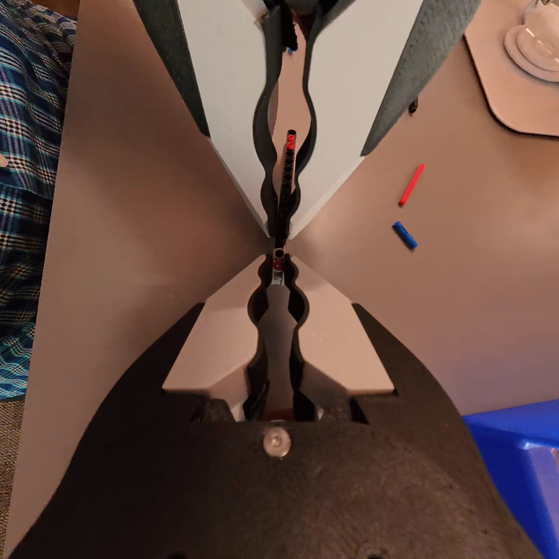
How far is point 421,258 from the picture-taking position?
0.573ft

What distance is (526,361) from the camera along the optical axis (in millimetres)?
163

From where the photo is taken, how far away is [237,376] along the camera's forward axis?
2.65 inches

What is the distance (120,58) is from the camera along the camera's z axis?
0.610ft

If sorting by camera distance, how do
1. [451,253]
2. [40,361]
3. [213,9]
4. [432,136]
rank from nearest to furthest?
[213,9] → [40,361] → [451,253] → [432,136]

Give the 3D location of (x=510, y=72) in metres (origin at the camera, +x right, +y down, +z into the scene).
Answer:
(0.244, -0.219, 0.248)

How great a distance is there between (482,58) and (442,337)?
0.998 ft

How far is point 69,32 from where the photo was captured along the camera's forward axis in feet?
0.640

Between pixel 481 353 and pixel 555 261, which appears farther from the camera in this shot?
pixel 555 261

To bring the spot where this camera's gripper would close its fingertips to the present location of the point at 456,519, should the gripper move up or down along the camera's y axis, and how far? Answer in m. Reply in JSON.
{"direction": "down", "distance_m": 0.056}

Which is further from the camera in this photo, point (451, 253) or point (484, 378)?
point (451, 253)

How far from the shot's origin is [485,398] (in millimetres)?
151

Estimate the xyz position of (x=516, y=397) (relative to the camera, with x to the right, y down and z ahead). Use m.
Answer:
(0.156, 0.078, 0.154)

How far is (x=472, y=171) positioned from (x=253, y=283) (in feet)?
0.753

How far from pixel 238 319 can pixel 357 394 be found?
1.80 inches

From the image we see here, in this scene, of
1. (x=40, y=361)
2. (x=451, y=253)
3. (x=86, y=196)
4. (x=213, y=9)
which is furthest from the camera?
(x=451, y=253)

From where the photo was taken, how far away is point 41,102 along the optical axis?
0.153 m

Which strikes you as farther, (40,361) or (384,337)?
(40,361)

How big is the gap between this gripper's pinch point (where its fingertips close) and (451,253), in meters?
0.133

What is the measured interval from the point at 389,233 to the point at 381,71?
124 mm

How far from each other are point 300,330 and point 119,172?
0.547 ft

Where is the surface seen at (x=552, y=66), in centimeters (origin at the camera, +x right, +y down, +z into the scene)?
(28.7, -22.5, 24.7)

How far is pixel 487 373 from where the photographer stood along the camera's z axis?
15.6 centimetres

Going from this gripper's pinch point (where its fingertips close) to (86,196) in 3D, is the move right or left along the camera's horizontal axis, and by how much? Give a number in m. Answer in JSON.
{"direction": "left", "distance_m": 0.126}

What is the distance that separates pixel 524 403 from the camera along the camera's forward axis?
154 mm

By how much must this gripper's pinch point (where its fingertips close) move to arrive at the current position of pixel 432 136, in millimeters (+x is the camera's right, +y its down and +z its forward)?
(137, -113, 59)

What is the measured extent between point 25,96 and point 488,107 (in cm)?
37.5
